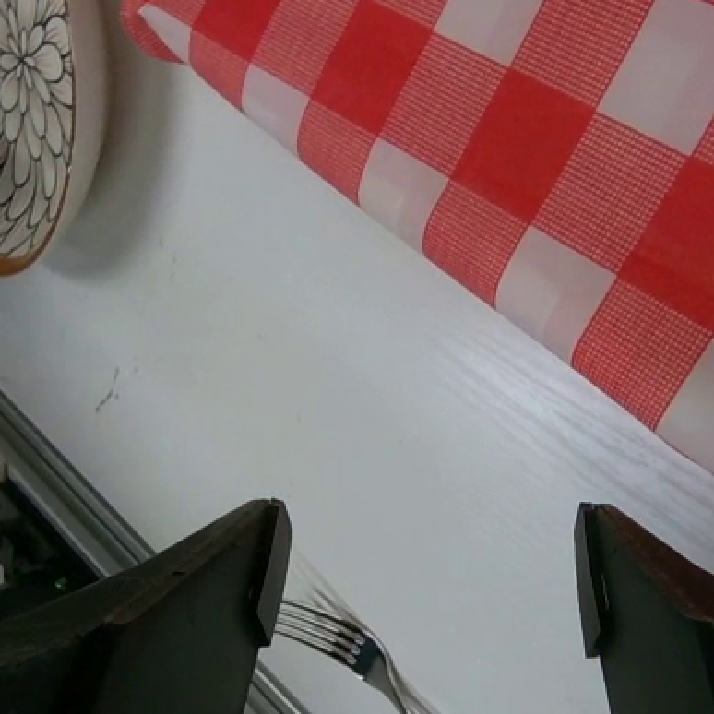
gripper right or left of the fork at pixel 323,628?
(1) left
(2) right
(2) right
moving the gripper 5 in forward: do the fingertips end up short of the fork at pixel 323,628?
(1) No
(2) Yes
(1) No
